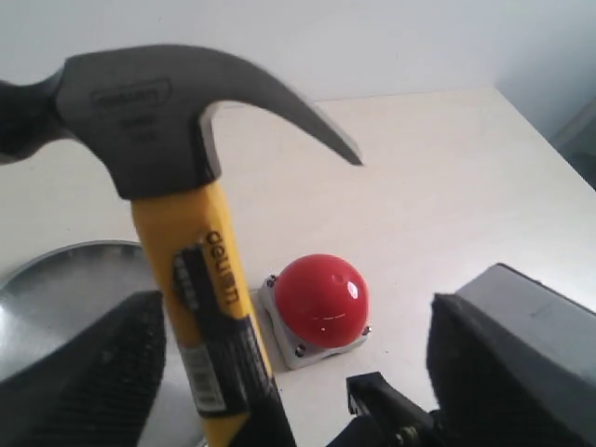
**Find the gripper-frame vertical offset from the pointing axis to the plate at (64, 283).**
down: 129 mm

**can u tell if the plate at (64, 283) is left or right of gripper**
left

